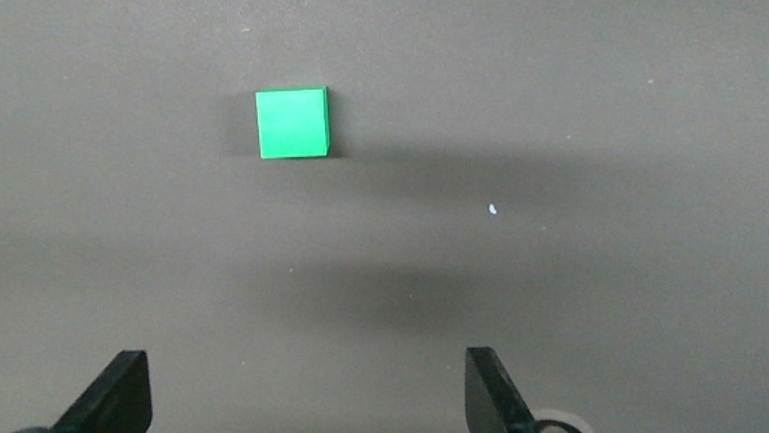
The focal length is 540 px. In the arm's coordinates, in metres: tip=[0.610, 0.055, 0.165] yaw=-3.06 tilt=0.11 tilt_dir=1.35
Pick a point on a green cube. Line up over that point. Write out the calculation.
Green cube: pixel (293, 124)
Where the gripper would land: (335, 229)
Gap right in the picture ≈ -0.019 m
Gap up in the picture ≈ 0.068 m
Picture right, in the arm's axes = (cos(yaw), sin(yaw)) = (cos(-3.06), sin(-3.06)) = (-0.997, -0.082)
Picture up, in the arm's axes = (-sin(yaw), cos(yaw)) = (0.082, -0.997)
Move = gap right * picture right + gap up * picture up = -0.019 * (-0.997, -0.082) + 0.068 * (0.082, -0.997) = (0.025, -0.066) m
Target = tip + move = (0.610, 0.055) + (0.025, -0.066) = (0.635, -0.011) m
Length of the move = sqrt(0.025^2 + (-0.066)^2) = 0.071 m
Lined up to begin with (within 0.02 m)? 0.071 >= 0.02, so no
